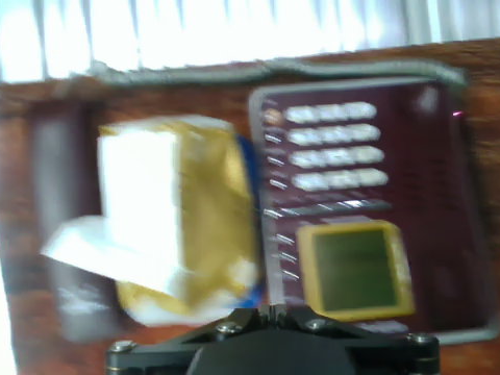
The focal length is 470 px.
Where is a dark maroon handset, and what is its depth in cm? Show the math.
Location: (359, 145)
Opposite edges: (262, 225), (477, 202)
Apparent span = √((477 − 262)² + (225 − 202)²) = 216 px
Actual span ≈ 16.6 cm
Distance = focal length × actual span ÷ apparent span = 470 × 16.6 ÷ 216 = 36.1 cm
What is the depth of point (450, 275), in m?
0.350
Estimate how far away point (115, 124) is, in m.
0.396
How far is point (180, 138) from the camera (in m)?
0.310
